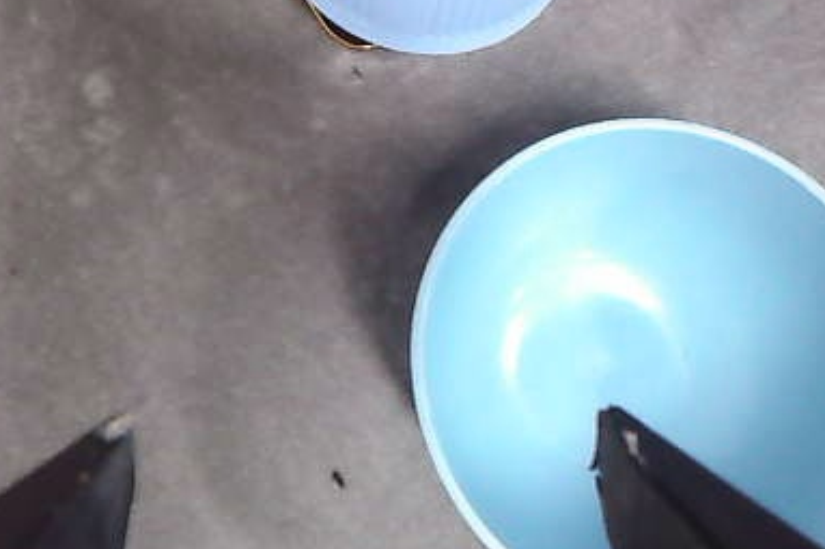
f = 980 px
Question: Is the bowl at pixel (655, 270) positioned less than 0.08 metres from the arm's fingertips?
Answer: no

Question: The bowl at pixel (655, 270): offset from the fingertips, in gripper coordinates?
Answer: 0.083 metres to the right / 0.045 metres down / 0.154 metres forward

